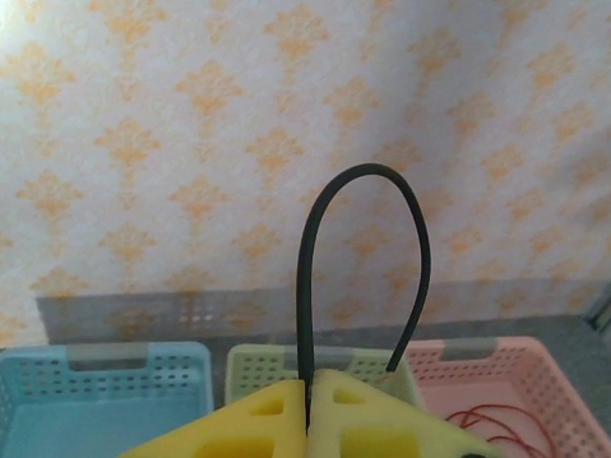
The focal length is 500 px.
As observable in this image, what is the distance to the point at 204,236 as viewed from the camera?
569 millimetres

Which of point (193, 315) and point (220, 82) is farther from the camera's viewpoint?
point (193, 315)

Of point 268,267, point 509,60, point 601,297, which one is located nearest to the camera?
point 509,60

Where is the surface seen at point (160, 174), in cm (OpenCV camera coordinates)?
(-14.6, -5.5, 50.4)

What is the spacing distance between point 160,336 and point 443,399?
14.91 inches

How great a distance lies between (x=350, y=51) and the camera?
46.7 cm

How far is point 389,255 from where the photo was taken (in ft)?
2.174

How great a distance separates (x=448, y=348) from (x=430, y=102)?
30.7cm

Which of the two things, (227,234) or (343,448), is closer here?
(343,448)

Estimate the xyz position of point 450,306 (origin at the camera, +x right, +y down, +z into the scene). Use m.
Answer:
(0.223, 0.119, 0.771)

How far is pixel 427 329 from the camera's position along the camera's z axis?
2.512 feet

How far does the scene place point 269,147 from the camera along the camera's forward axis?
514 millimetres

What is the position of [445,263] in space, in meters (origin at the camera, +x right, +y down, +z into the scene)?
(0.196, 0.048, 0.700)

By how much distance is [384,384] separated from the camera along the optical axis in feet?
2.023

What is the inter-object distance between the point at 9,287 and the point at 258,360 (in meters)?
0.283

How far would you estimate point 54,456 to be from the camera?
0.513 meters

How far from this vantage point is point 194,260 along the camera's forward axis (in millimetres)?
587

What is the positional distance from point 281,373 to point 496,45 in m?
0.426

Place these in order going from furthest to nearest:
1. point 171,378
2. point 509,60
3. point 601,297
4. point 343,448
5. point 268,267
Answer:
point 601,297 > point 268,267 > point 171,378 > point 509,60 > point 343,448

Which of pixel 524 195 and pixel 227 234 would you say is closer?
pixel 227 234

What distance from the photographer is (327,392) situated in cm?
8.2

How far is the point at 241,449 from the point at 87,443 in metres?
0.541

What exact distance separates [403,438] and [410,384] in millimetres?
532
